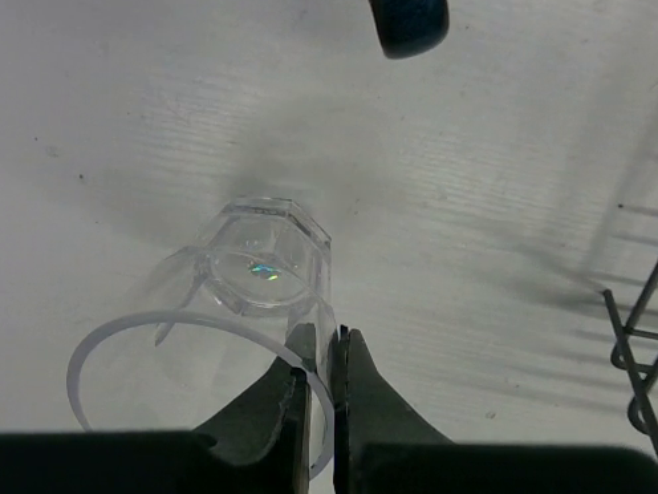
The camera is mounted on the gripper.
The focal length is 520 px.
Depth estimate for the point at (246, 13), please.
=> 16.4 centimeters
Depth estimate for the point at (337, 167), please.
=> 18.4 centimeters
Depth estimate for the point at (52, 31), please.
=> 16.9 centimeters
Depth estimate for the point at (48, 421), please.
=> 24.2 centimeters
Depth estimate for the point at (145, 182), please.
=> 19.0 centimeters
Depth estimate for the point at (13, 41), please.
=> 17.1 centimeters
